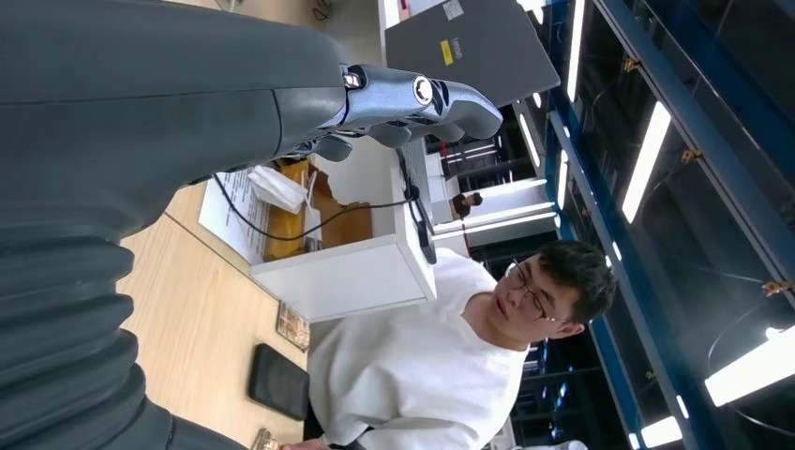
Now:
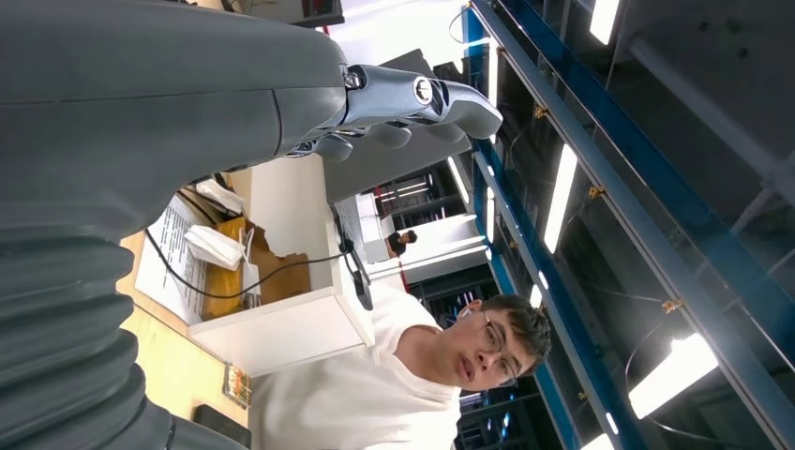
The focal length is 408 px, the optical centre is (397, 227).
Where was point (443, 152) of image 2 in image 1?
[526, 88]
